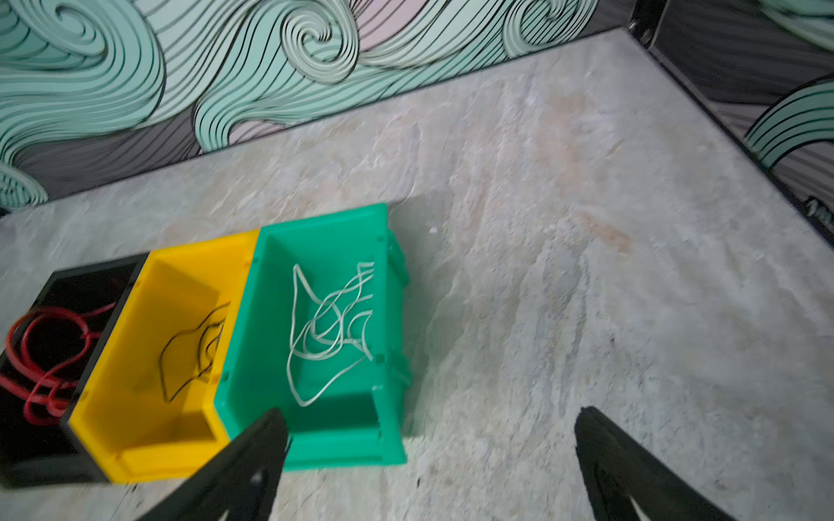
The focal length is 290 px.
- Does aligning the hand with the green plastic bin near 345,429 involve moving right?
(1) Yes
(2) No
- 2
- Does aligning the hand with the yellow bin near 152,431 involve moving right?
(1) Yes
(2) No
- 2
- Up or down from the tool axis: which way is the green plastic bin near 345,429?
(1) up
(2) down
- 2
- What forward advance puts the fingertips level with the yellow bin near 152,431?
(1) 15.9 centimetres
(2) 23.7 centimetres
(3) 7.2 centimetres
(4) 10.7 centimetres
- 4
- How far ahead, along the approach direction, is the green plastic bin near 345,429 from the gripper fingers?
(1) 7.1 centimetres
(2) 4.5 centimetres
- 1
